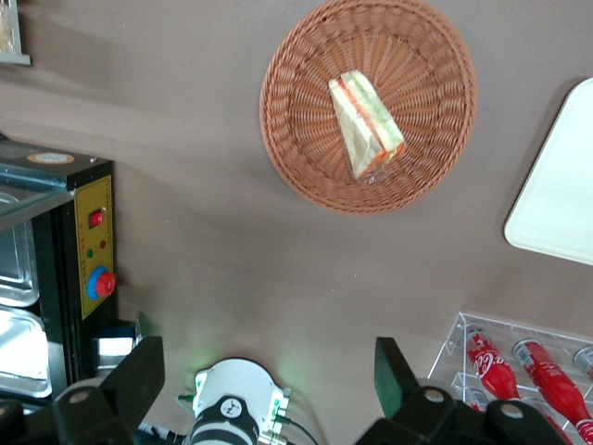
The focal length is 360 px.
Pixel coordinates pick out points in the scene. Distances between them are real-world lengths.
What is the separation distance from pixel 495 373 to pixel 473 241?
207 mm

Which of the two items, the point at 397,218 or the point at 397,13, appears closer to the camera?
the point at 397,13

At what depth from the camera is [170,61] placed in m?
0.536

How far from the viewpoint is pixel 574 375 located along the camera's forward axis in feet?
2.152

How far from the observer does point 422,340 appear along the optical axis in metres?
0.683

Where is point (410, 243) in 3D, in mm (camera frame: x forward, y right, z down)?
(611, 190, 27)

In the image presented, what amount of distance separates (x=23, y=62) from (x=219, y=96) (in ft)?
0.978

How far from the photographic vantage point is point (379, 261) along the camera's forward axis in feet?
2.067

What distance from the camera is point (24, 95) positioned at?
57.5cm

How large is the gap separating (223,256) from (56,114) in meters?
0.357

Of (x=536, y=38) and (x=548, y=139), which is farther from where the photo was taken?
(x=548, y=139)

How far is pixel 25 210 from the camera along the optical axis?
420mm

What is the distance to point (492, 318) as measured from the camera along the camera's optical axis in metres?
0.651

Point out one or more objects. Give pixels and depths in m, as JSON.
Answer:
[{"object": "sandwich", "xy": [365, 125], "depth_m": 0.448}, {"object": "cream tray", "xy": [556, 205], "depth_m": 0.561}, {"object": "yellow panel", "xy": [83, 241], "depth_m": 0.558}, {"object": "reddish-brown wicker basket", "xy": [296, 158], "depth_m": 0.552}]

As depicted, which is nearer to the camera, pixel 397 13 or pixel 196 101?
pixel 397 13

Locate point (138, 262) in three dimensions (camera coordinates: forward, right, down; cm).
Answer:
(67.5, -30.2, 6.7)

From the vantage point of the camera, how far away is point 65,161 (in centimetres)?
54.5

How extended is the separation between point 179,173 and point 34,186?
20.0 cm
